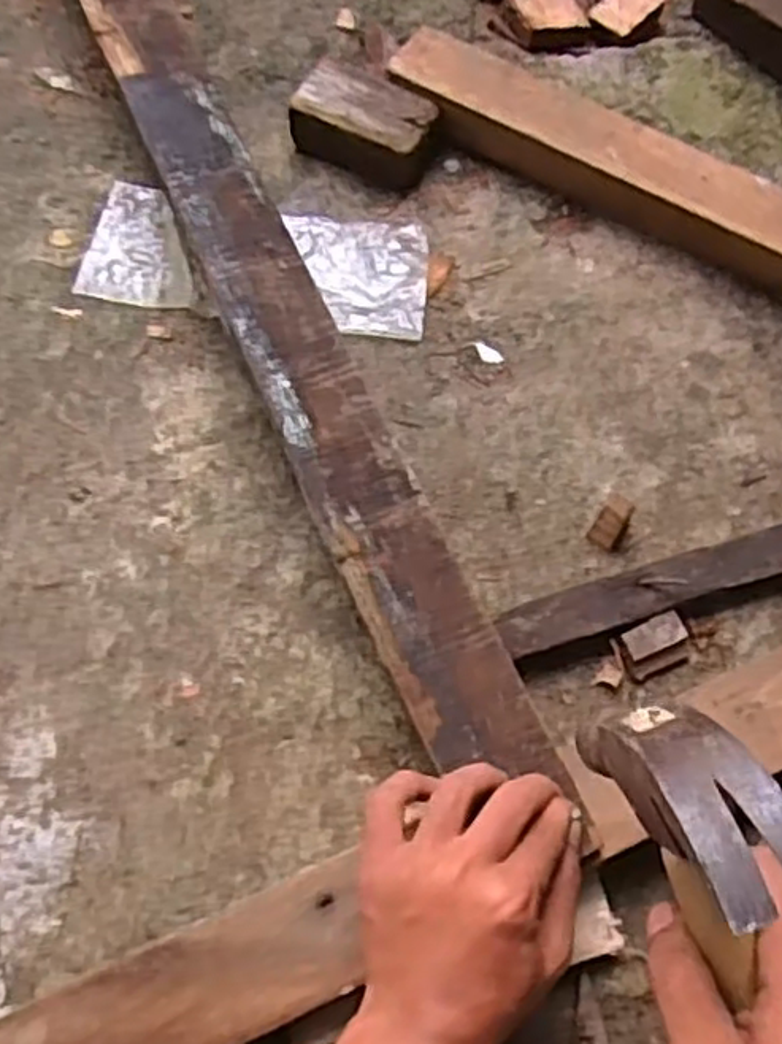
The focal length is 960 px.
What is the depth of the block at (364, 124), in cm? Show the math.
Edge pixels: (292, 94), (430, 157)
Actual size: about 11.1 cm
Size in the image = sqrt((430 - 292)^2 + (157 - 94)^2) = 152 px
Distance = focal length * actual size / size in the image = 960 * 11.1 / 152 = 70.1 cm
